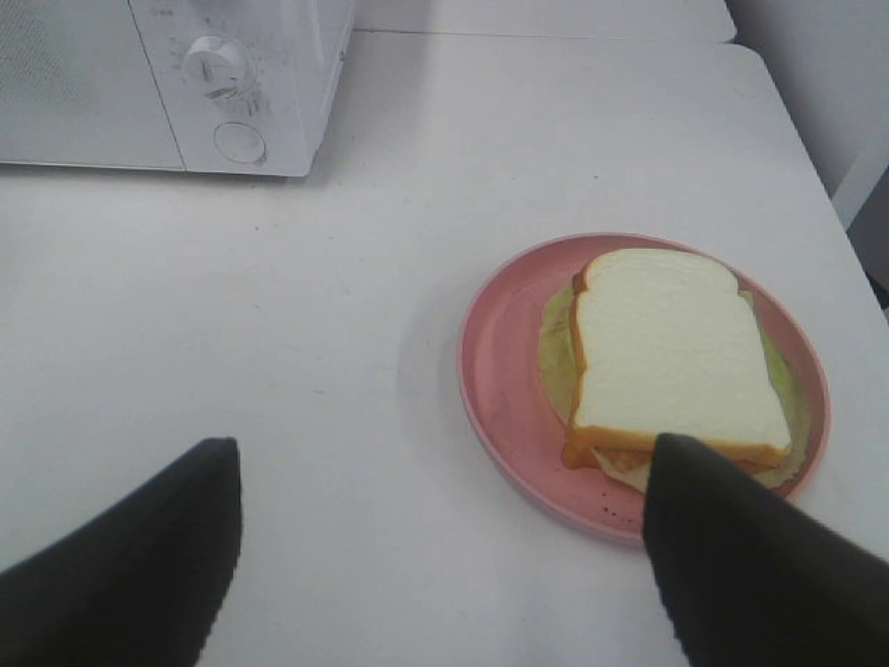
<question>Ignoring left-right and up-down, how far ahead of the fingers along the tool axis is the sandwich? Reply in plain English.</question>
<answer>The sandwich: 24.1 cm.</answer>
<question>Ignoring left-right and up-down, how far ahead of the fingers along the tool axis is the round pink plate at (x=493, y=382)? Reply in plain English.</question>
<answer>The round pink plate: 27.6 cm.</answer>
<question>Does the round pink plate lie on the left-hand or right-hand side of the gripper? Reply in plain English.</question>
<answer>For the round pink plate, it's right.</answer>
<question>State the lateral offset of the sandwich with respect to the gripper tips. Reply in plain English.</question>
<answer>13.0 cm to the right or so.</answer>
